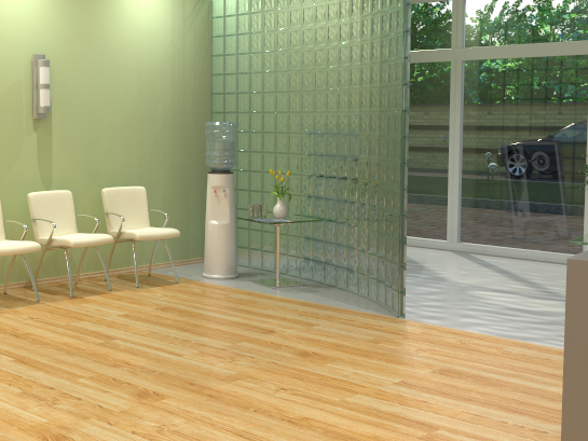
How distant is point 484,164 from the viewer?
11089 millimetres

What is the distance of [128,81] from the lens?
9299mm

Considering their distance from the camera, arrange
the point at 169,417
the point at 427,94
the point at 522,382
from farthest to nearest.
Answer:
the point at 427,94, the point at 522,382, the point at 169,417

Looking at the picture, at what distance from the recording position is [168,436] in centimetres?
465

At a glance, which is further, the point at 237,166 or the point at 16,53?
the point at 237,166

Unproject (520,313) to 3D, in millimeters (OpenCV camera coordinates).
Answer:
(1785, 734, 7844)

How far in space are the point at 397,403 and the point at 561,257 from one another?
5.75 meters

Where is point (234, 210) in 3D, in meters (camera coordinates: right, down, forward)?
(-0.57, -0.09, 9.24)

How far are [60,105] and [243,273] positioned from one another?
2.45m

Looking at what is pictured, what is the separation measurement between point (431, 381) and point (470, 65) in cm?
610

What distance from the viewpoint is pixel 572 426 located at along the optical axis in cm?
337

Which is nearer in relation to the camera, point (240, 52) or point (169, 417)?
point (169, 417)

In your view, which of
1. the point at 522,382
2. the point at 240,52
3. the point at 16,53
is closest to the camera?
the point at 522,382

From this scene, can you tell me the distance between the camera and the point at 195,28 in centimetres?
990

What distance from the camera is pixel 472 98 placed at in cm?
1113

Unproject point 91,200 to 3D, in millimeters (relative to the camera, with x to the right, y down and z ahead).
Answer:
(-1950, -196, 9072)

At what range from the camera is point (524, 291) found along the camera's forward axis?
8822mm

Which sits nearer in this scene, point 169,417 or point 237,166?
point 169,417

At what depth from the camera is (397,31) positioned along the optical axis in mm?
7478

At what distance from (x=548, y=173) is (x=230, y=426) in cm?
669

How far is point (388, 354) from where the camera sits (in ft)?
21.0

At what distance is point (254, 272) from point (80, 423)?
4.91 metres

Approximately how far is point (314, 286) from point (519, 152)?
3258 millimetres
